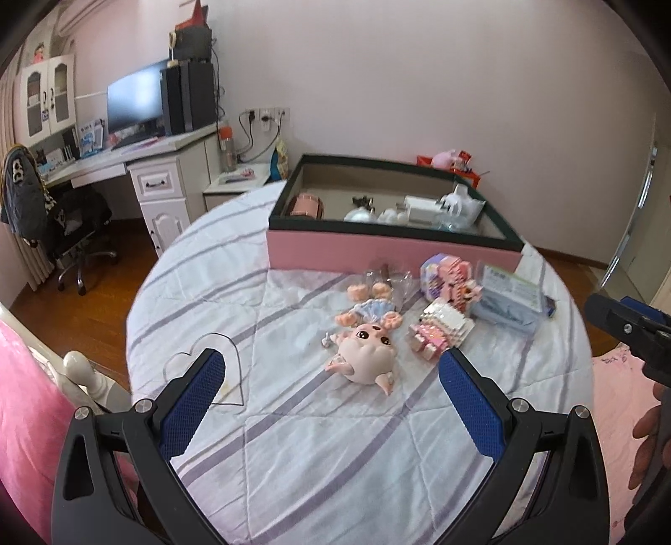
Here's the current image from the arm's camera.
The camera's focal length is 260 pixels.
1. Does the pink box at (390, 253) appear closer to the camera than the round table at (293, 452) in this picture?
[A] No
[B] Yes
A
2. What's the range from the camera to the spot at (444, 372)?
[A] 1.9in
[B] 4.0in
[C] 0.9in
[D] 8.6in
B
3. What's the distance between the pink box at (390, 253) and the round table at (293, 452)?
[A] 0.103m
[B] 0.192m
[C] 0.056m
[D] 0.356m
B
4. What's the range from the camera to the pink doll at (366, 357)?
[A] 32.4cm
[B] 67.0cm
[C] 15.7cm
C
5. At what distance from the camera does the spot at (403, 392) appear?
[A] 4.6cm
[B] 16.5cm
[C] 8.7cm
B
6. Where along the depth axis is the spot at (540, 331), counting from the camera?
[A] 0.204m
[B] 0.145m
A
